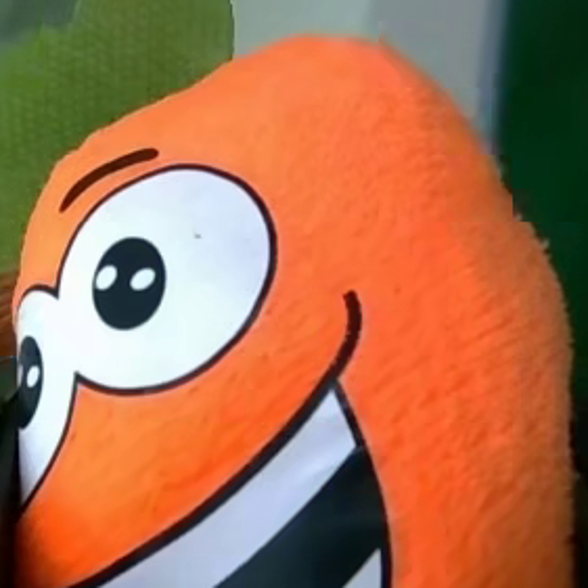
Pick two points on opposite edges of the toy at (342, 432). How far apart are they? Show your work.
Actual size ~ 4.9 cm
Edges: (19, 451), (567, 419)
Size in pixels = sqrt((567 - 19)**2 + (451 - 419)**2) = 549 px
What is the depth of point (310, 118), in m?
0.077
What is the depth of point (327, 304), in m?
0.069
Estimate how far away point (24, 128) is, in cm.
10.9
